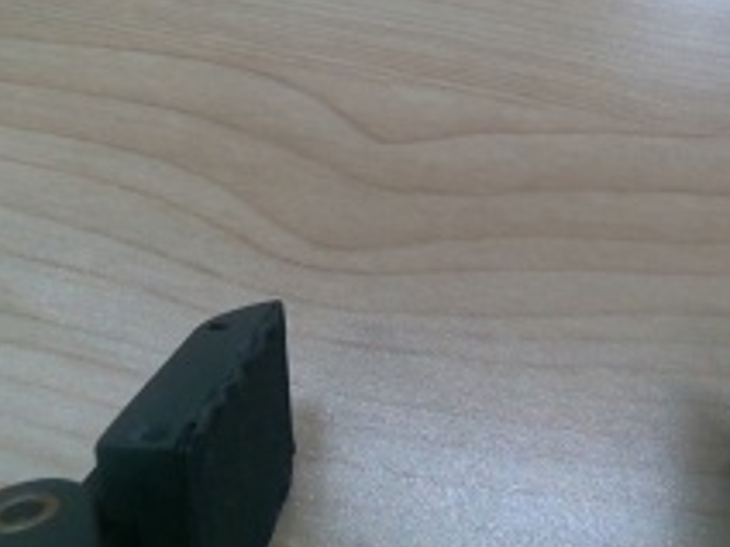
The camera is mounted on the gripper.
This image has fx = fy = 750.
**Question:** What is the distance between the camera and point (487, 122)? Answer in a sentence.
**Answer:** I'd estimate 140 millimeters.

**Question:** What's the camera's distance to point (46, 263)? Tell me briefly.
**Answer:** 131 millimeters from the camera.

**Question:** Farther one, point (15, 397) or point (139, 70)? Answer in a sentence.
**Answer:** It's point (139, 70).

